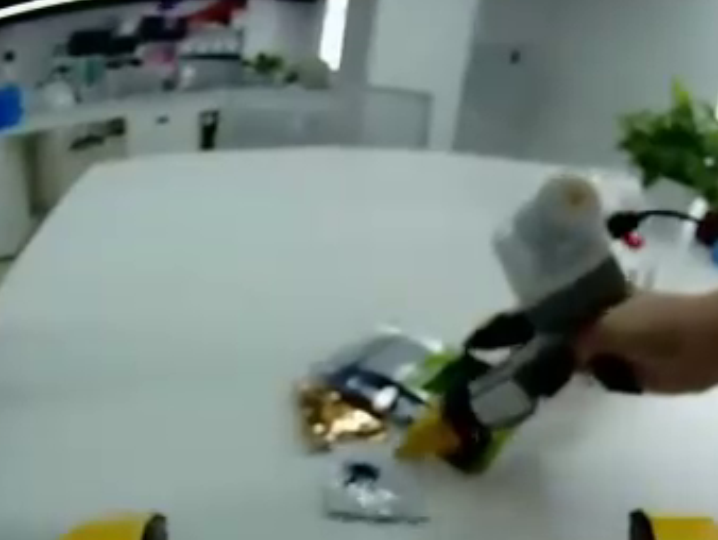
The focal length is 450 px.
[request] The spot at x=86, y=509 or the sachet near x=396, y=373, farther from camera?
[reply] The sachet near x=396, y=373 is deeper.
[request] how far away is the sachet near x=396, y=373 from the spot at x=234, y=356
[reply] Just about 13.7 cm.
[request] depth of the spot at x=500, y=54
[reply] Looks like 313.1 cm.
[request] How much further from the camera does the spot at x=576, y=417 appear to be than the spot at x=309, y=519?
[reply] 9.5 cm farther.
